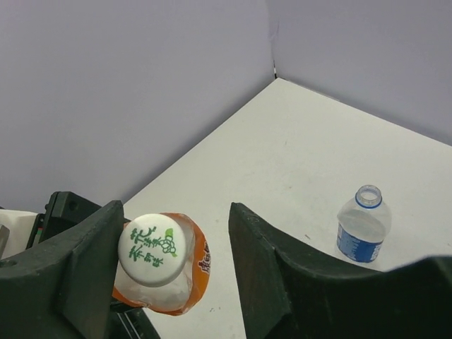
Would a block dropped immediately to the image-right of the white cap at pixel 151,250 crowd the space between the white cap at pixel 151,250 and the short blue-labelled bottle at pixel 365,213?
Yes.
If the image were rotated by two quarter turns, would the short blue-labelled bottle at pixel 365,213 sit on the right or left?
Left.
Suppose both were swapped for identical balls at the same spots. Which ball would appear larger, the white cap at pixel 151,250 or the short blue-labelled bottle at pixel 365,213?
The white cap.
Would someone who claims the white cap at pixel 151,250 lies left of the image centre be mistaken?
No.
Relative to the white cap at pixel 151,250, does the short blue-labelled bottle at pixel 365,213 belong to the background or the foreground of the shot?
The background.
